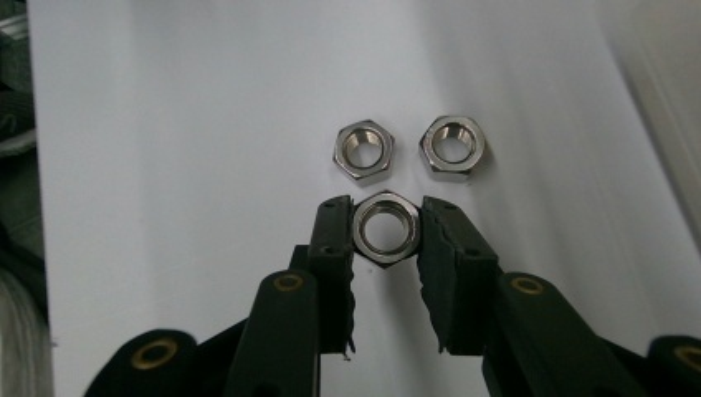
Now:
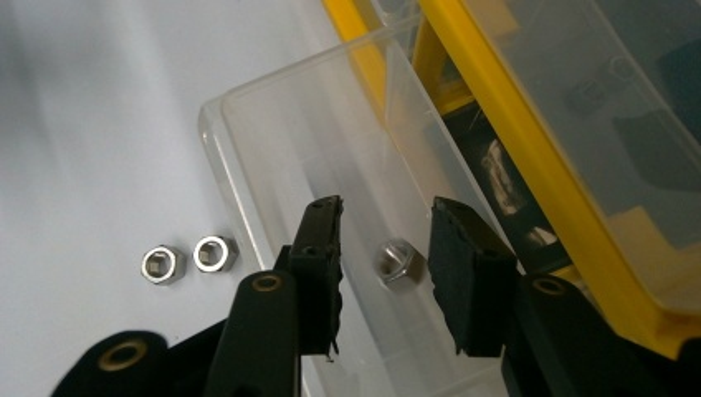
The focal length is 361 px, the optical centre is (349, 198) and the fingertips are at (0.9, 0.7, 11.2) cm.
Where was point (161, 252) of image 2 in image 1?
[371, 130]
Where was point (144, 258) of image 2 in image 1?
[341, 137]
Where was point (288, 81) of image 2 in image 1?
out of view
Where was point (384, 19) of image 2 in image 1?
out of view
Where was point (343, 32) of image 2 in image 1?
out of view
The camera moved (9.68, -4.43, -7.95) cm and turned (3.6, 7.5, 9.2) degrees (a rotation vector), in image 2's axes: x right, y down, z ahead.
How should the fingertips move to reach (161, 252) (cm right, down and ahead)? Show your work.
Same point in image 1: (371, 130)
Lens distortion: small
Without the rotation = (371, 130) rotated by (-3.6, -7.5, -9.2) degrees = (315, 154)
Shift in x = 315 - 161 = 154 px
Pixels from centre = 315 - 349 = -34 px
Depth = (focal length * move right - pixels from centre * move ahead) / shift = (361 * 9.68 - (-34) * (-7.95)) / 154 = (3494.48 - 270.3) / 154 = 3224.18 / 154 = 20.9 cm
Right of the camera = (x - centre x) * depth / focal length = (161 - 349) * 20.9 / 361 = -10.9 cm
Down from the camera = (y - centre y) * depth / focal length = (252 - 198) * 20.9 / 361 = 3.1 cm
From the fingertips = (right, down, depth) - fingertips = (-10.9, 3.1, 20.9) - (0.9, 0.7, 11.2) = (-11.8, 2.4, 9.7) cm
Would closing now pinch that exact spot? no
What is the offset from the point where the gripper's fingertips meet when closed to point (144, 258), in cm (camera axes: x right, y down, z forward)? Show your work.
Same point in image 1: (341, 137)
Lens distortion: small
Without the rotation = (341, 137) rotated by (-3.6, -7.5, -9.2) degrees = (286, 165)
Shift in x = 286 - 144 = 142 px
Pixels from centre = 286 - 349 = -63 px
Depth = (focal length * move right - pixels from centre * move ahead) / shift = (361 * 9.68 - (-63) * (-7.95)) / 142 = (3494.48 - 500.85) / 142 = 2993.63 / 142 = 21.1 cm
Right of the camera ≈ -12.1 cm
Down from the camera ≈ 3.6 cm
From the fingertips = (right, down, depth) - fingertips = (-12.1, 3.6, 21.1) - (0.9, 0.7, 11.2) = (-13.0, 2.9, 9.9) cm
Would closing now pinch that exact spot? no
